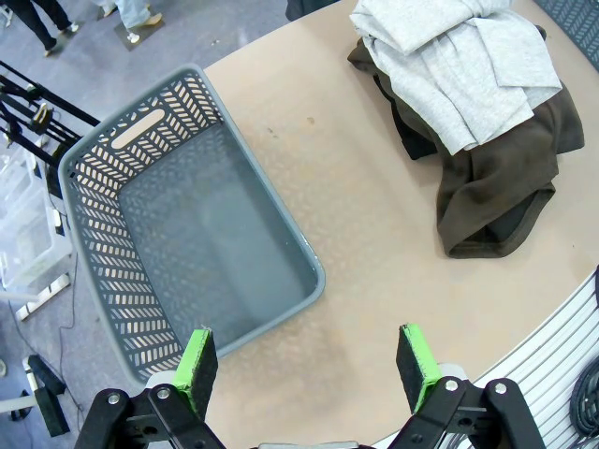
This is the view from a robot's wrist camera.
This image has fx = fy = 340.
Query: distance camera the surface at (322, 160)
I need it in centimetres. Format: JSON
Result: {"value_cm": 44}
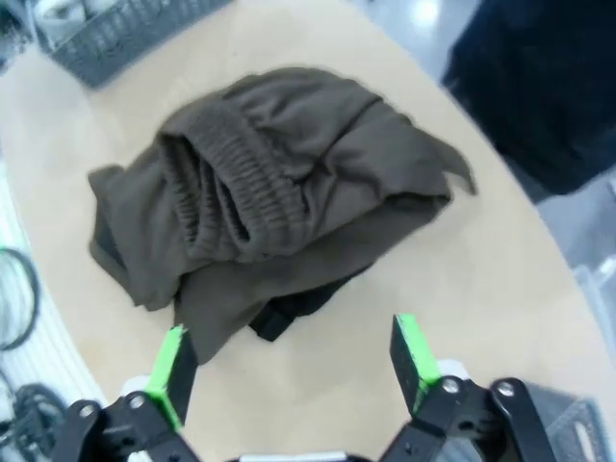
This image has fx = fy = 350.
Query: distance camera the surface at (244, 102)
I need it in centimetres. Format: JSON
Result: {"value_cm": 27}
